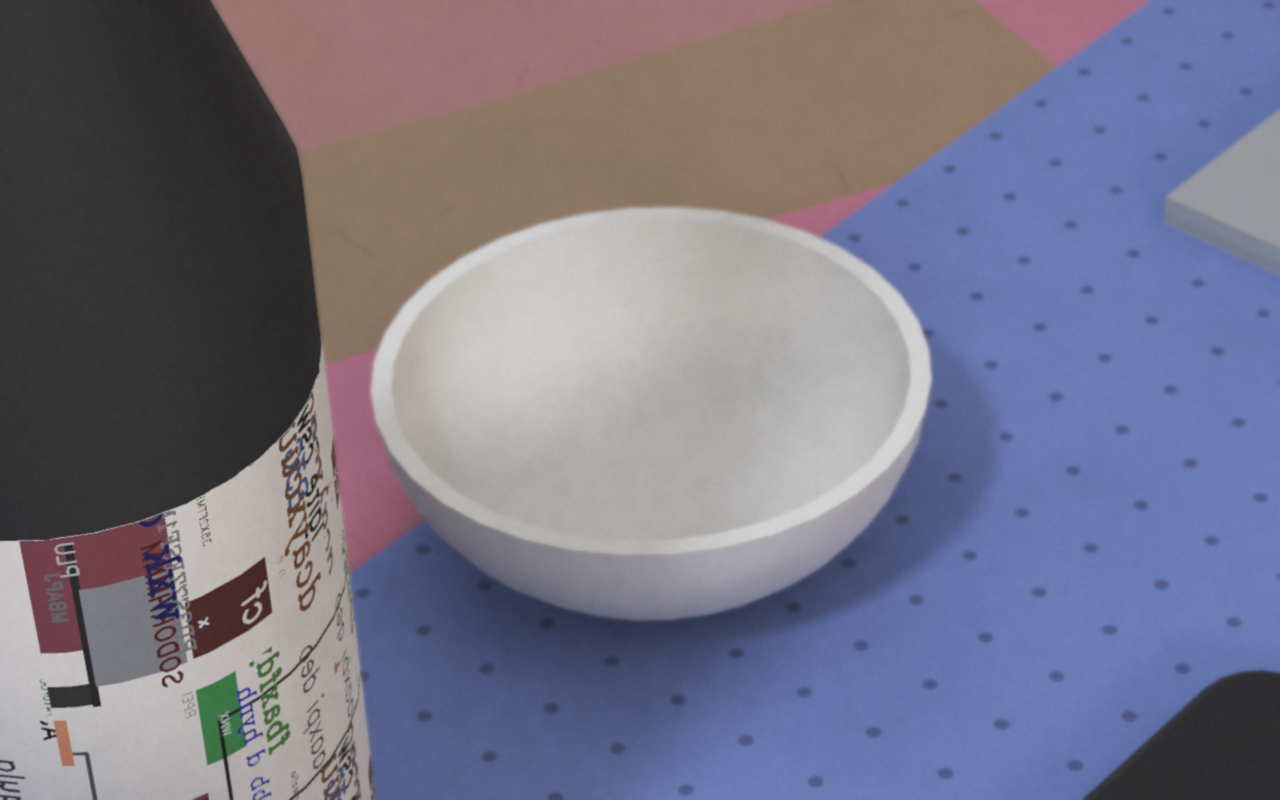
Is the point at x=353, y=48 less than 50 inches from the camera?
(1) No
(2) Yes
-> 2
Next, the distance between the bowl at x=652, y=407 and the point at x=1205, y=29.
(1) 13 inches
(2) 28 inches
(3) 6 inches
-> 3
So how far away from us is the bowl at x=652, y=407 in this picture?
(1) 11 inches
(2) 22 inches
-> 2
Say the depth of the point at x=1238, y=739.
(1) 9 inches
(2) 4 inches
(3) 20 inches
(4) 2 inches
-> 3
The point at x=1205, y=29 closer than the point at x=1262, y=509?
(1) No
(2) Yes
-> 1
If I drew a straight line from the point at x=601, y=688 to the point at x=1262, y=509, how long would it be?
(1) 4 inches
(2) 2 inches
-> 1
